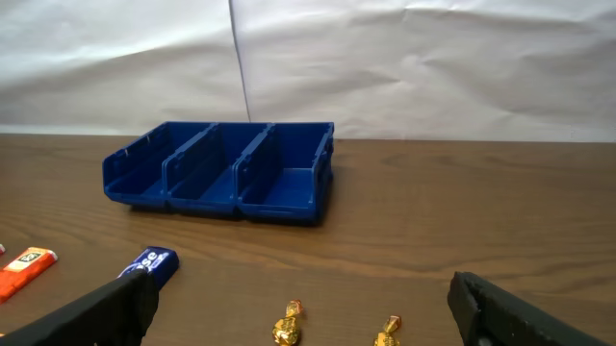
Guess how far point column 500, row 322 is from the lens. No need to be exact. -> The depth is 8cm.
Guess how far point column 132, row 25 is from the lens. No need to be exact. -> The depth is 59cm.
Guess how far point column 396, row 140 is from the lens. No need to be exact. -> The depth is 59cm.
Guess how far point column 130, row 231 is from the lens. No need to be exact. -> The depth is 41cm.
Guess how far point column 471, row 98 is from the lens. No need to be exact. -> The depth is 52cm.
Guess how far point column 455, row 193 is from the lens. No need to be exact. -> The depth is 43cm.
